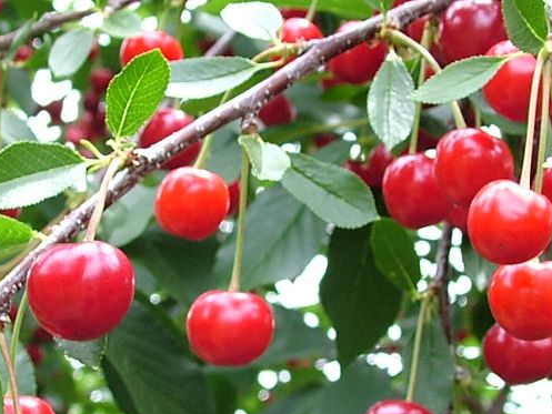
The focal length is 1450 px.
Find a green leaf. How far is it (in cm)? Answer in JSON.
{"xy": [355, 295], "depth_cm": 42.9}
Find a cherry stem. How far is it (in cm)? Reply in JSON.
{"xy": [532, 120], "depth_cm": 29.0}
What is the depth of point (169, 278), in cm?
45.5
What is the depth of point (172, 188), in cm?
34.1
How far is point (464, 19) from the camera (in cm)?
35.8
